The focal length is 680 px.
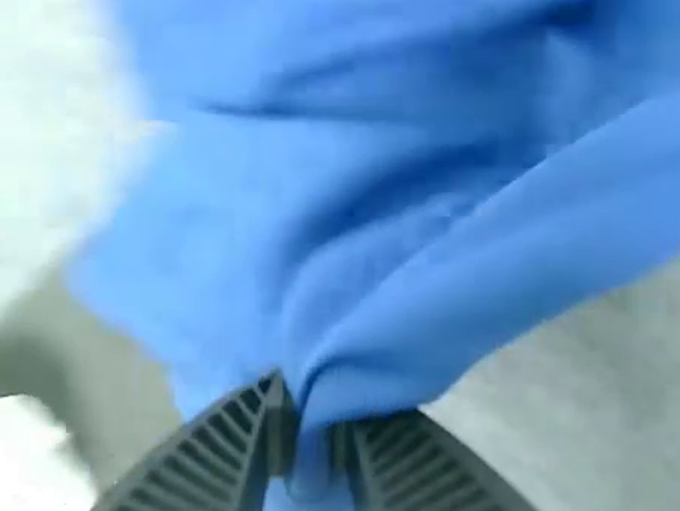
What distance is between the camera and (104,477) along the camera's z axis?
26.9cm

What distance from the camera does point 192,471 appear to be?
99 millimetres

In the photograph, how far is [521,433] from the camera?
0.831ft

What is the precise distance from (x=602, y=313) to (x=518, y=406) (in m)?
0.05

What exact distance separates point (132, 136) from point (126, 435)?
117 mm

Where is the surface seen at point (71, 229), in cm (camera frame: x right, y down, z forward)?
(-10.8, -1.1, 27.5)

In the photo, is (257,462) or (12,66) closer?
(257,462)

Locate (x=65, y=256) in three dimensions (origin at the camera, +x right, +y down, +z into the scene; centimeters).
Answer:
(-11.0, 0.0, 27.4)

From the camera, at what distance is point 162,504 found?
0.301ft

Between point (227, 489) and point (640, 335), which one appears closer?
point (227, 489)

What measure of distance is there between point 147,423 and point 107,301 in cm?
5.0

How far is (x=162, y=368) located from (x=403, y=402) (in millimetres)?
167

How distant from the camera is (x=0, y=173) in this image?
279 mm

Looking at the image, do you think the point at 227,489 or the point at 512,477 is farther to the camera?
the point at 512,477

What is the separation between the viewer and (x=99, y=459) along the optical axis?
0.875 ft

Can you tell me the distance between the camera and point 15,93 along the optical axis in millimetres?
277

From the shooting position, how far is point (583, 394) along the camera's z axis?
251 mm
